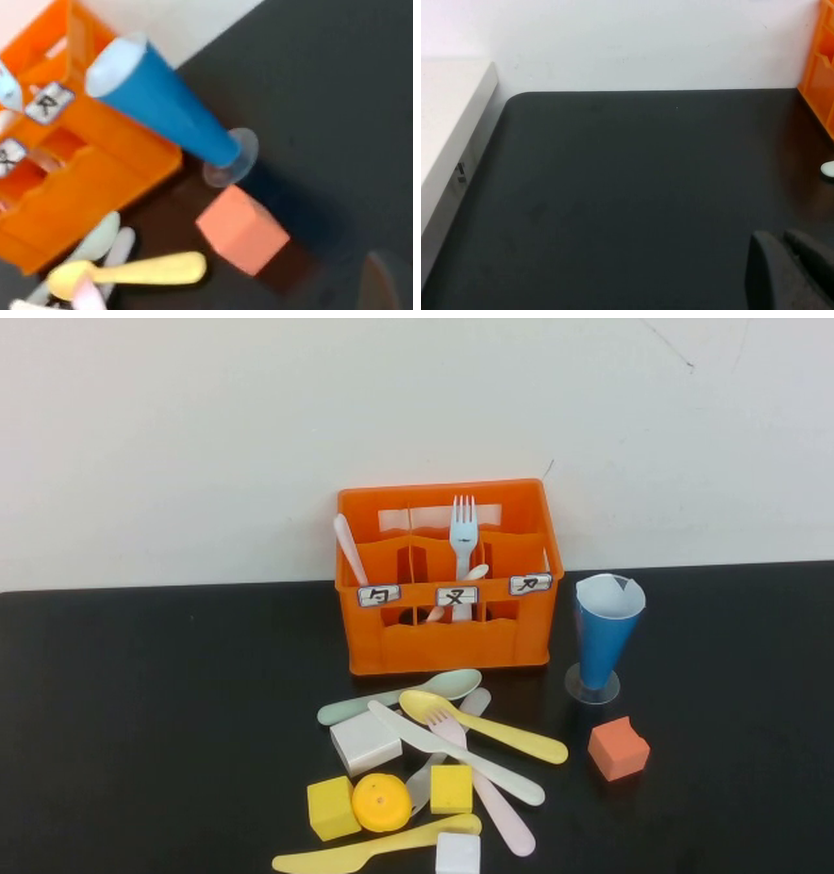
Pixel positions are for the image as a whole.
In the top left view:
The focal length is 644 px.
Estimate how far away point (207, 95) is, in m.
0.584
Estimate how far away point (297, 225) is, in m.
0.422
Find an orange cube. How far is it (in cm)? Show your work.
Pixel: (242, 229)
Endpoints: (212, 201), (270, 260)
Span in the image = sqrt((270 - 212)^2 + (260 - 201)^2) = 83 px
Real span ≈ 5.4 cm
Distance = focal length * real span / span in the image = 644 * 5.4 / 83 = 41.9 cm
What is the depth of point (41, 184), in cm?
55.5
